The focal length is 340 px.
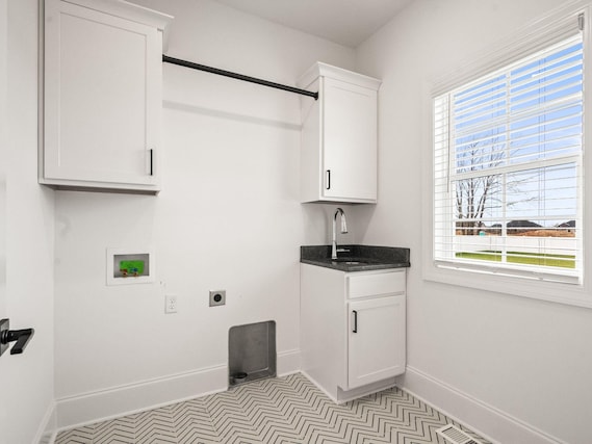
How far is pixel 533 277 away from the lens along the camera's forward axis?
1.68 metres

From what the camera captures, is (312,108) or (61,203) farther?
(312,108)

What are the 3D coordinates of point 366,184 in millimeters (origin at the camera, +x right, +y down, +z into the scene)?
(554, -292, 2649)

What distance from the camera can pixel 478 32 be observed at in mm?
1959

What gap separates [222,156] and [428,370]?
6.68 ft

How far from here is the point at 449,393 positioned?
207cm

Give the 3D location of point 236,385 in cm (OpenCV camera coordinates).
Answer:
(-42, 117, 248)

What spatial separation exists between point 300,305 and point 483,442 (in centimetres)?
145

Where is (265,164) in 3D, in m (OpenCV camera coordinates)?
(-0.23, -0.44, 2.62)

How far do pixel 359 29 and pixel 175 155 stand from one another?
178cm

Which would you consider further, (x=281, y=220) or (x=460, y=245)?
(x=281, y=220)

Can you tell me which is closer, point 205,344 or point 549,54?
point 549,54

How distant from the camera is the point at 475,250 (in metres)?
2.00

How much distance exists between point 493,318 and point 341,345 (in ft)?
2.99

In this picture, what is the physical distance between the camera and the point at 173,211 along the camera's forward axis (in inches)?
90.6

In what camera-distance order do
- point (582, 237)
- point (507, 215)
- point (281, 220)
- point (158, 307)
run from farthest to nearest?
point (281, 220), point (158, 307), point (507, 215), point (582, 237)

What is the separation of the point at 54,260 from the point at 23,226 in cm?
61

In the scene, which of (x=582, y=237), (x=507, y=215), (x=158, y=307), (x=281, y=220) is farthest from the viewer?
(x=281, y=220)

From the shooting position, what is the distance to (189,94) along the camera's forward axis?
2.36 meters

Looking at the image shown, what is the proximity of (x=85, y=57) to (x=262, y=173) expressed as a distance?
1.25 metres

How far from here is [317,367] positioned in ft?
8.14

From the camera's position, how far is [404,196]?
8.04 feet

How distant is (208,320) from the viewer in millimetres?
2412
